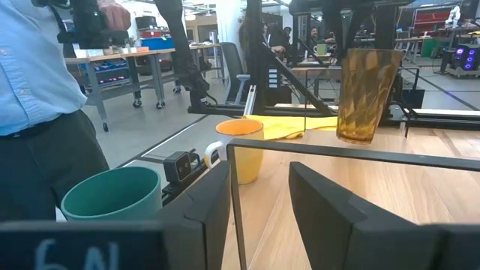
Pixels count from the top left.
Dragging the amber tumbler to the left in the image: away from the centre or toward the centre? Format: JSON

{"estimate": "toward the centre"}

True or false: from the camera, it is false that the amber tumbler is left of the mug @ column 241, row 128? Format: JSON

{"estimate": "true"}

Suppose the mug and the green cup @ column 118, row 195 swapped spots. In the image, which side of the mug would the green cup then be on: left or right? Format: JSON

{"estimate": "right"}

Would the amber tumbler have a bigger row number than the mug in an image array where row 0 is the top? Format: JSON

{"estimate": "no"}

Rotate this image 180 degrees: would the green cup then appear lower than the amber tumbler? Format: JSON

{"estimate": "no"}

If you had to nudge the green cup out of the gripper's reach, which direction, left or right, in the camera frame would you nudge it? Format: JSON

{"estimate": "left"}

